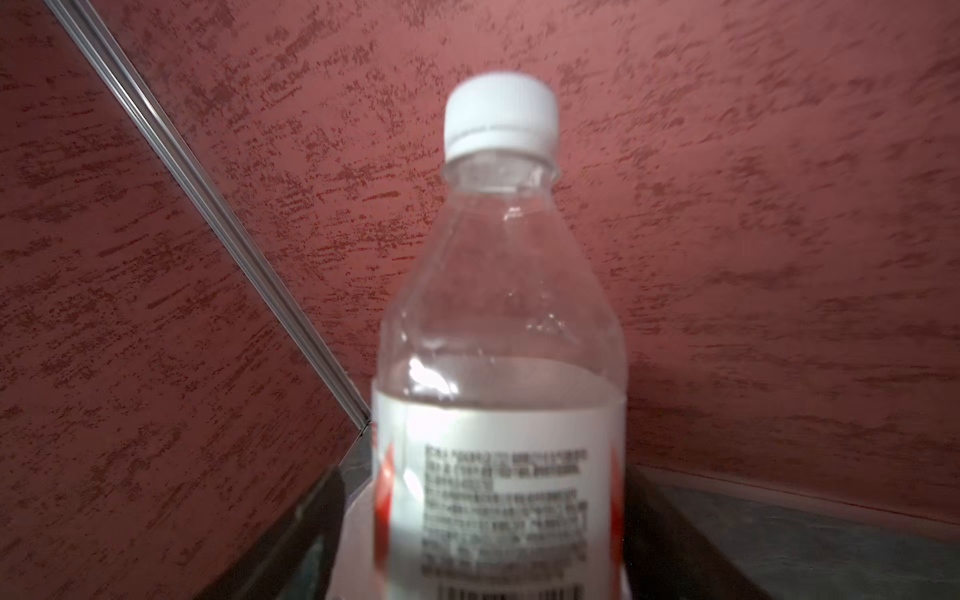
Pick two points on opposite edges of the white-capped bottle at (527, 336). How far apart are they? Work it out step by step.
Physical size ≈ 6.2 cm
Edges: (381, 336), (622, 336)
Size in the image = 622 − 381 = 241 px
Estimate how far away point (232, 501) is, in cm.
60.3
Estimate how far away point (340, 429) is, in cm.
80.2
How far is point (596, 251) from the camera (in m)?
0.355
